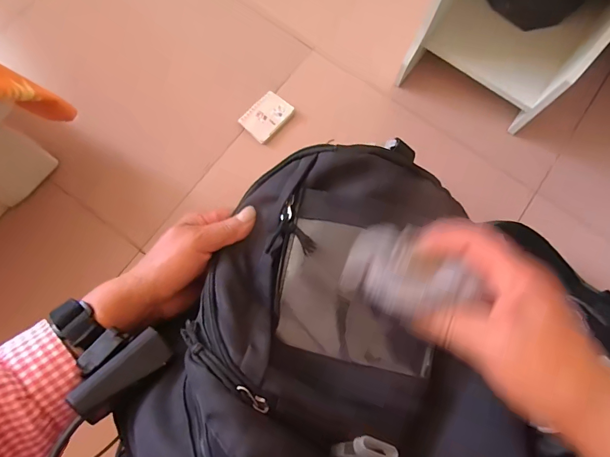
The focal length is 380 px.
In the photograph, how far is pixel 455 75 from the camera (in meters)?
0.866

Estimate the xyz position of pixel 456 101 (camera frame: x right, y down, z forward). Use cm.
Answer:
(34.7, -29.0, 87.3)

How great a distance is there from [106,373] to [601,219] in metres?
0.953

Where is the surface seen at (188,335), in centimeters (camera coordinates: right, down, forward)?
(-8.3, 7.7, 27.4)

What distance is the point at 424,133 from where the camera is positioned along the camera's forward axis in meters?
0.890

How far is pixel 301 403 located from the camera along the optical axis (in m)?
0.260

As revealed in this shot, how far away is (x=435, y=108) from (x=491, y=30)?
0.631ft

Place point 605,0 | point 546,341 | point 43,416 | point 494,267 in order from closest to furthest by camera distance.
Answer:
point 546,341 < point 494,267 < point 43,416 < point 605,0

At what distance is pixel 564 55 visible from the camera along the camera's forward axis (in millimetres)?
794

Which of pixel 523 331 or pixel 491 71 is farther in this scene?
pixel 491 71

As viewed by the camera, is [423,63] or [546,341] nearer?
[546,341]

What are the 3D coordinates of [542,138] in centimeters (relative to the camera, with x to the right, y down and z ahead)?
(52.6, -19.9, 84.8)

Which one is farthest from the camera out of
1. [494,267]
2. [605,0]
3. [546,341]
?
[605,0]

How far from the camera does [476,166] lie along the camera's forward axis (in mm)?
871

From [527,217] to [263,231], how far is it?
28.00 inches

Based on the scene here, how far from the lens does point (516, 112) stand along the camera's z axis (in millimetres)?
847

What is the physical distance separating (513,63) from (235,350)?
0.880 meters

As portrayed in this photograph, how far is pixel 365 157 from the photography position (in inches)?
12.66

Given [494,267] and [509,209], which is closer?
[494,267]

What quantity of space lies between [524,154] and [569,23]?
26.8 centimetres

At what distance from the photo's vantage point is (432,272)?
23.9cm

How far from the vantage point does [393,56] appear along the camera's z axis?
86.0cm

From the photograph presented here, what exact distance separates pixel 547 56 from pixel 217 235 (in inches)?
33.30
